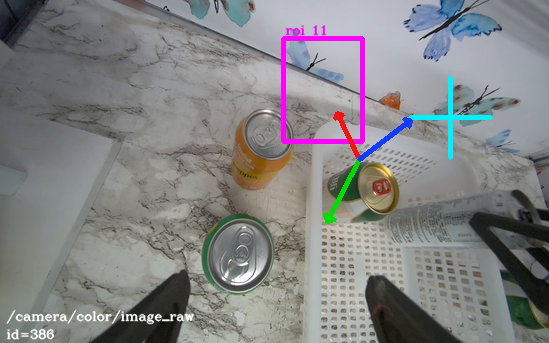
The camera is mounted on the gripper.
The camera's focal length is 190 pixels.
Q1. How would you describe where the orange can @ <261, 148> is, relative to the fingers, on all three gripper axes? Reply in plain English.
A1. The arm brings its fingertips to the orange can @ <261, 148> by translating the gripper 1.5 cm to the left, 2.4 cm up and 11.8 cm forward.

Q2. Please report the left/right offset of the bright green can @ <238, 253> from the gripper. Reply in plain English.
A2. Measured left/right from the fingertips, the bright green can @ <238, 253> sits 3.3 cm to the left.

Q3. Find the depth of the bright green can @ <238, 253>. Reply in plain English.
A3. Relative to the camera, the bright green can @ <238, 253> sits at a depth of 16.0 cm.

